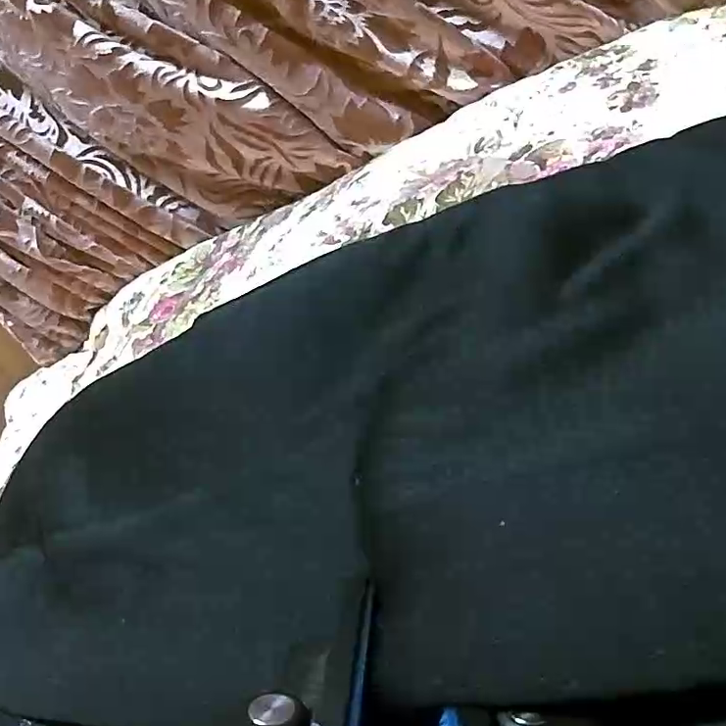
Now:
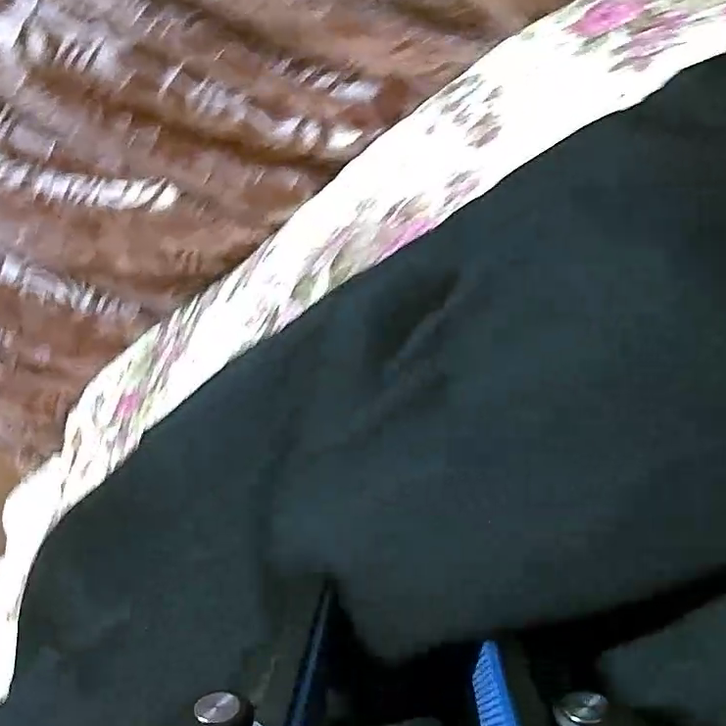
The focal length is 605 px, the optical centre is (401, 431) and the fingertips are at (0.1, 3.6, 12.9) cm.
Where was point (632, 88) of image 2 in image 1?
out of view
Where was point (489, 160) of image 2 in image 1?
[646, 120]
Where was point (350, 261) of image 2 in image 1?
[464, 191]
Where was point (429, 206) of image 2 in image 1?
[571, 152]
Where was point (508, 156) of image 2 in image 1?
[671, 123]
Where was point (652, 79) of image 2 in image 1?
out of view
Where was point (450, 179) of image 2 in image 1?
[593, 133]
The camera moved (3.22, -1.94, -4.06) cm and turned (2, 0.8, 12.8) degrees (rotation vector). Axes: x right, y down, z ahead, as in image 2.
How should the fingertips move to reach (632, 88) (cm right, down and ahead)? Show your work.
Match in image 1: out of view, so can't triangulate
Depth by eye ≈ 23.4 cm
Right of the camera ≈ 10.8 cm
Down from the camera ≈ -16.0 cm
Offset = (right, down, depth) − fingertips = (10.8, -16.0, 23.4) − (0.1, 3.6, 12.9) = (10.7, -19.6, 10.5) cm
Would closing now pinch that exact spot? no
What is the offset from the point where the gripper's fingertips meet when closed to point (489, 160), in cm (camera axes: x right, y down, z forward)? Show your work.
Match in image 1: (646, 120)
Lens distortion: too large to triangulate
Depth by eye ≈ 29.7 cm
Right of the camera ≈ 4.7 cm
Down from the camera ≈ -14.5 cm
Offset = (right, down, depth) − fingertips = (4.7, -14.5, 29.7) − (0.1, 3.6, 12.9) = (4.6, -18.1, 16.8) cm
Would closing now pinch that exact spot? no
